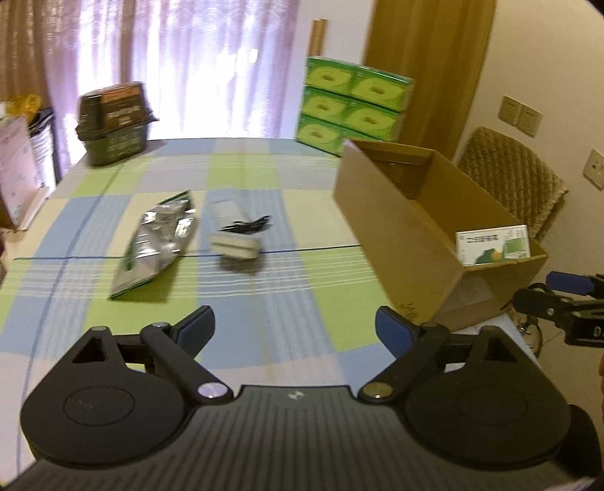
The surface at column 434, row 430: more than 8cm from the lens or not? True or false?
false
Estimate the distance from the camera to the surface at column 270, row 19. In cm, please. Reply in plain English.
Roughly 113.1cm from the viewpoint.
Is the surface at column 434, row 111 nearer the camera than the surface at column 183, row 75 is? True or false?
true
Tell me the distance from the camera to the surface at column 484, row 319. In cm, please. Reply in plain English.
It's 34.0cm away.
